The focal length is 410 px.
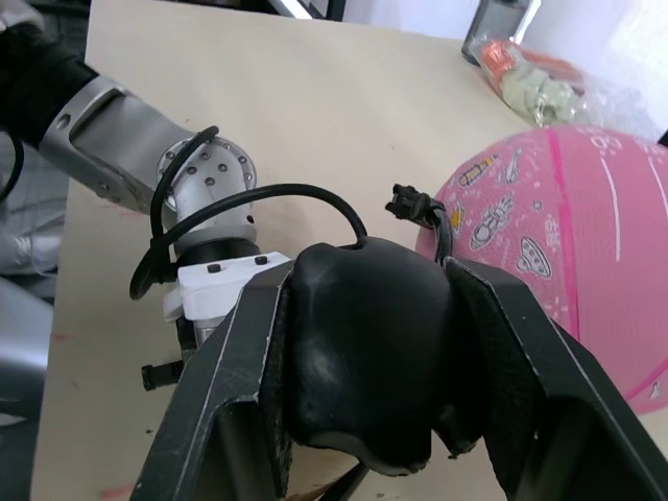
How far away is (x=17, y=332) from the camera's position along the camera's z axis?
37.2cm

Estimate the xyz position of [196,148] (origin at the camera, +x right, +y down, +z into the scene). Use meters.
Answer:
(-0.079, -0.056, 0.231)

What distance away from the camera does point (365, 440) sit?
0.211 feet

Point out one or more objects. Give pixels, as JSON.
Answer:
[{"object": "needle fitting", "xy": [413, 203]}]

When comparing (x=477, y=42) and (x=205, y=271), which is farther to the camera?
(x=477, y=42)

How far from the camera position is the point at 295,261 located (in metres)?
0.091

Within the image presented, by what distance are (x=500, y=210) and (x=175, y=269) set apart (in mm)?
173

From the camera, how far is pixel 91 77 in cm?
22.6

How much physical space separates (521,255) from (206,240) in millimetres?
160

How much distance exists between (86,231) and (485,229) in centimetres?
27.7

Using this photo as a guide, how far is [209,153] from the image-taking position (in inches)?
9.23

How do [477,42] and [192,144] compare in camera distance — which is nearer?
[192,144]

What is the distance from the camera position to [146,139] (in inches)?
9.26

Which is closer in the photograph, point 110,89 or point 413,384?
point 413,384

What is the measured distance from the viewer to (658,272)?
178 millimetres

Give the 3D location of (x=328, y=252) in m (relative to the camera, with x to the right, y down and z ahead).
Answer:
(-0.001, 0.001, 0.086)

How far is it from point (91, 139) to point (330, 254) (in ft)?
0.663

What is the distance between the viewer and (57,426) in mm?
203
